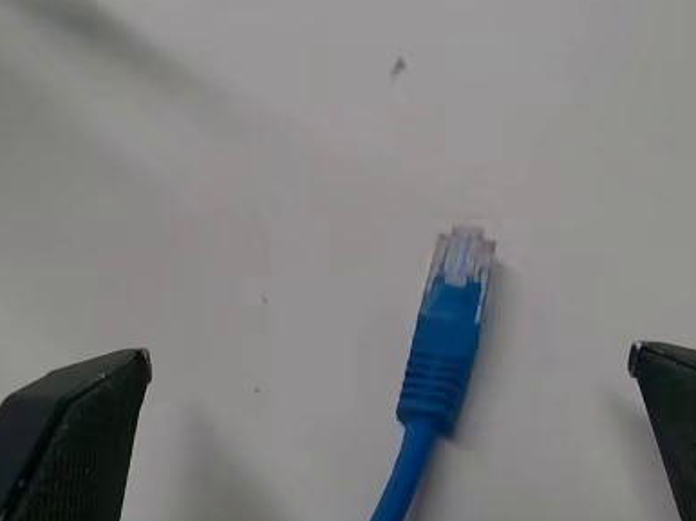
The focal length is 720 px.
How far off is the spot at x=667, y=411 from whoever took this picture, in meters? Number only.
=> 0.094
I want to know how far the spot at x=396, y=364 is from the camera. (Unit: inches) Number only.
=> 5.2
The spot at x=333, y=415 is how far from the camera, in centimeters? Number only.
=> 12.7
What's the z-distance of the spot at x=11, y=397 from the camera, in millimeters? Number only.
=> 76
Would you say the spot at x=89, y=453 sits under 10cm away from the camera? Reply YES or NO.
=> YES
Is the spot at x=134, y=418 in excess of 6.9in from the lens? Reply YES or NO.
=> NO
